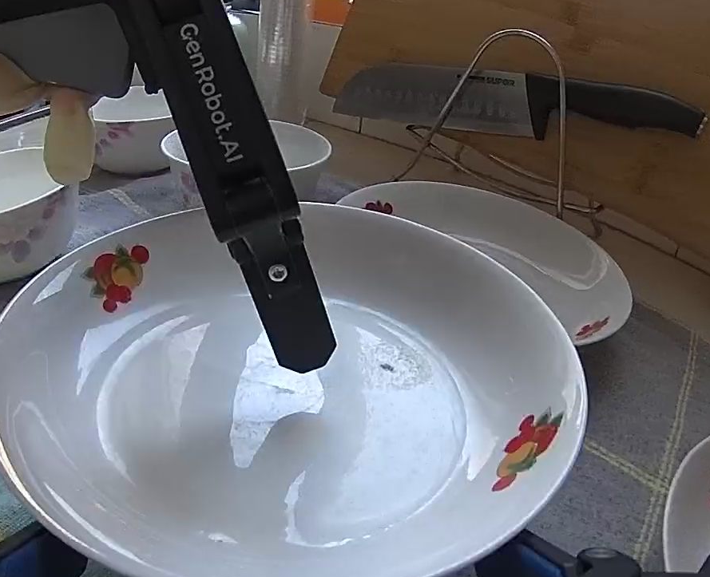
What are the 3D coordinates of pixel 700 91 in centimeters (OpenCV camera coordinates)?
(23.4, -13.9, 33.8)

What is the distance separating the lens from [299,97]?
545 millimetres

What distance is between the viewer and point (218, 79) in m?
0.123

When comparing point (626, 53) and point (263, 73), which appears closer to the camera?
point (626, 53)

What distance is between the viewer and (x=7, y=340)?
0.140 metres

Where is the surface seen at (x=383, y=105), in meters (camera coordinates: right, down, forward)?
(0.025, -0.147, 0.465)

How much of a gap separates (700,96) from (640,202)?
88mm

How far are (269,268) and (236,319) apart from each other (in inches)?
1.82

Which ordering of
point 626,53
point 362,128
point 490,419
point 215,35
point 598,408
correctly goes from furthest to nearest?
point 362,128 > point 626,53 > point 598,408 > point 490,419 > point 215,35

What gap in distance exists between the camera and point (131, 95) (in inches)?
18.79

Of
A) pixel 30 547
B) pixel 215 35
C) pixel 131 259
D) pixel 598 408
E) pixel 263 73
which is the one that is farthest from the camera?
pixel 263 73

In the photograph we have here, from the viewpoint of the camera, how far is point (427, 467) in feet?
0.501

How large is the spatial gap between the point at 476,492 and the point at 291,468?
4.9cm

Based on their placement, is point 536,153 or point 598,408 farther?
point 536,153

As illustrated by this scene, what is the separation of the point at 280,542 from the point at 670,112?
34.7cm

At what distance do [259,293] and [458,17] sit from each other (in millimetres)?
367

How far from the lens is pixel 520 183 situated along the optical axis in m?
0.467

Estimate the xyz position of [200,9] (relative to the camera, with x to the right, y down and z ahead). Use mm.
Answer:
(-32, -64, 121)

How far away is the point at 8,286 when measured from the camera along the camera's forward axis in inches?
11.57

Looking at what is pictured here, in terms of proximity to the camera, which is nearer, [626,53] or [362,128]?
[626,53]

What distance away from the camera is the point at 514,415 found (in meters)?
0.158

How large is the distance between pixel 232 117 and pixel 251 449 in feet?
0.283

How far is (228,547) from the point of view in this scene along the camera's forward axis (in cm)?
12.8
